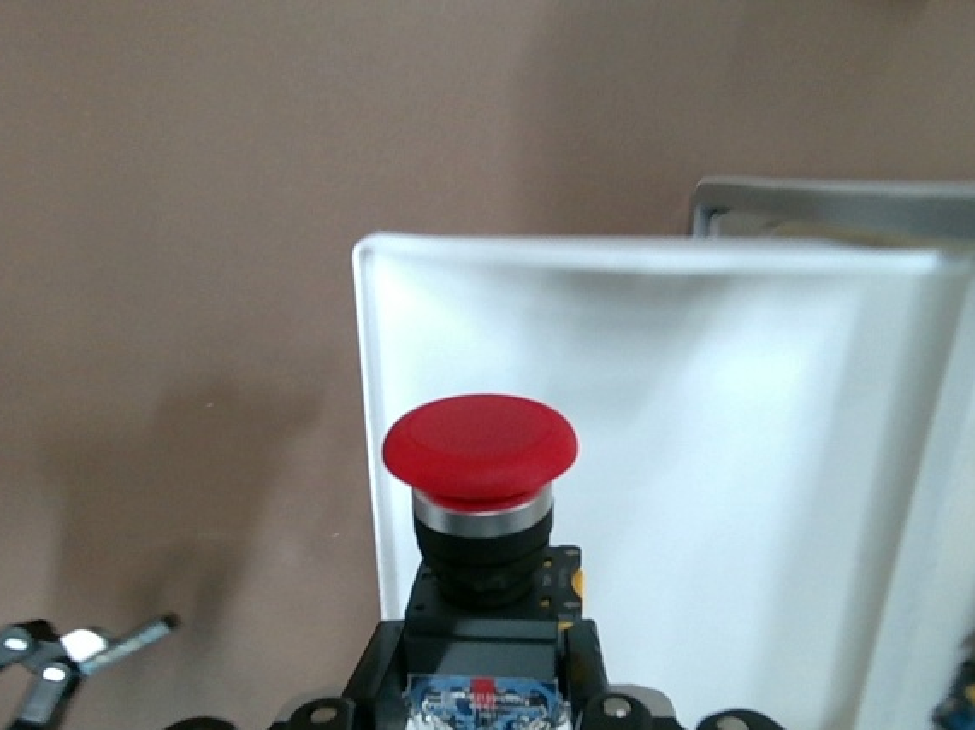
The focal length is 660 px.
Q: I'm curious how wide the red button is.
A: Side to side, the width of the red button is about 40mm.
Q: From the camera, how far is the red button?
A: The z-distance from the camera to the red button is 136mm.
